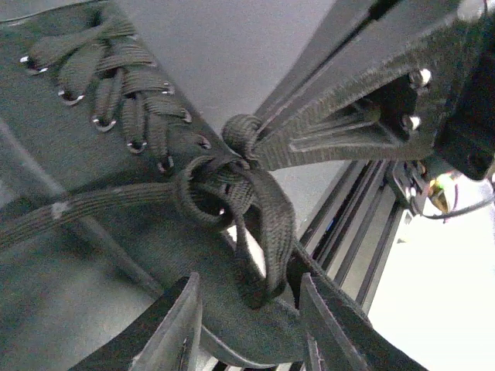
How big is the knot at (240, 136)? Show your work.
Real size: about 1.3 cm
Edge pixels: (238, 153), (243, 114)
Apparent size = sqrt((243 - 238)^2 + (153 - 114)^2) = 39 px
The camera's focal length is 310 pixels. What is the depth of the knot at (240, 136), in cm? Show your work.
Depth = focal length * real size / apparent size = 310 * 1.3 / 39 = 10.3 cm
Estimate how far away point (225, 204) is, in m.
0.105
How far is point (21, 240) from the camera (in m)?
0.119
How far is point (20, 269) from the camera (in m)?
0.126
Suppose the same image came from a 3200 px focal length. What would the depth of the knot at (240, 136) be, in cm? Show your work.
Depth = focal length * real size / apparent size = 3200 * 1.3 / 39 = 106.7 cm
